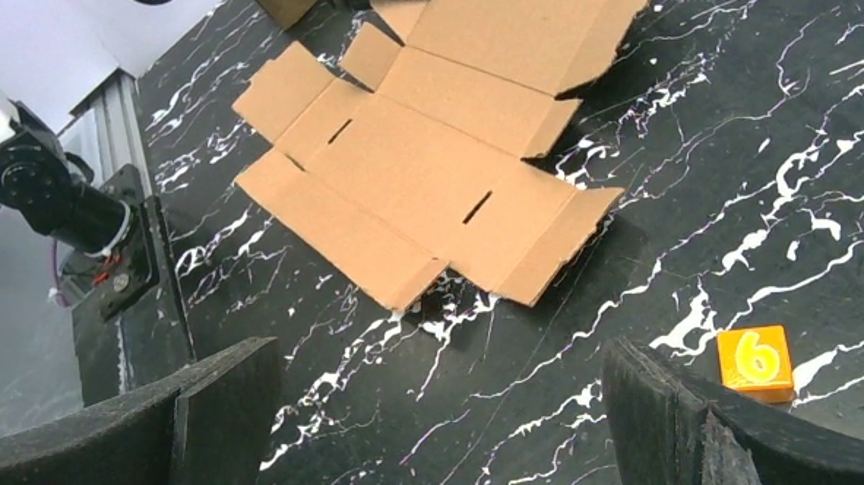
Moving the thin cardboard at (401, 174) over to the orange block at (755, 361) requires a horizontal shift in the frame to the right.
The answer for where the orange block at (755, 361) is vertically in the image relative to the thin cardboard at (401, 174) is down.
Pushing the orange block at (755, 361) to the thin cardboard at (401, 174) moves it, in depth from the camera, farther
